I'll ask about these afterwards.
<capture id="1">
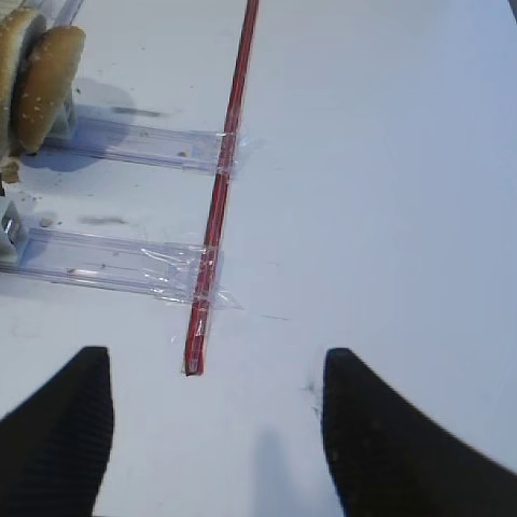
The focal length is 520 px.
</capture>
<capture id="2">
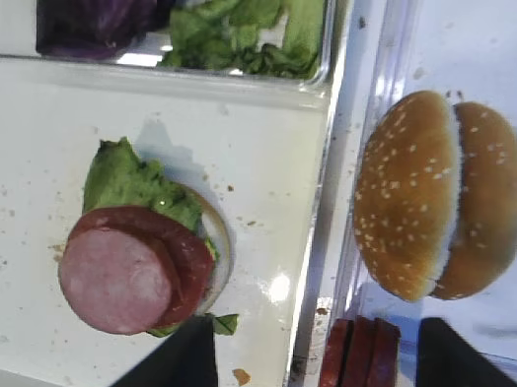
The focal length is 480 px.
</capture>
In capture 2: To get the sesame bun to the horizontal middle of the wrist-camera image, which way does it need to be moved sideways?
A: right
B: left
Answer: B: left
